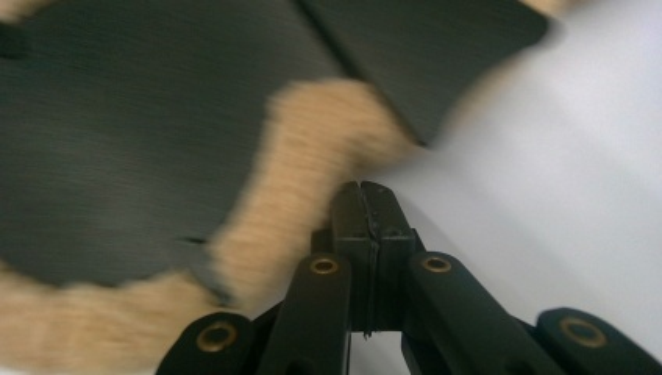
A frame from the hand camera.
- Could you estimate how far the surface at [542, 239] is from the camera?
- About 11.6 centimetres.
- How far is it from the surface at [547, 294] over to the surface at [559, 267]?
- About 1.0 centimetres.
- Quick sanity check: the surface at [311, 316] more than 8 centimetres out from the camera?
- Nope.
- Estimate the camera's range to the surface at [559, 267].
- About 11.5 centimetres.
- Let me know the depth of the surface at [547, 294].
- About 11.3 centimetres.
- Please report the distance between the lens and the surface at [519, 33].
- About 10.0 centimetres.
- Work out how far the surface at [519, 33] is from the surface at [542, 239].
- About 6.8 centimetres.
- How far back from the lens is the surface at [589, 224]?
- About 11.8 centimetres.
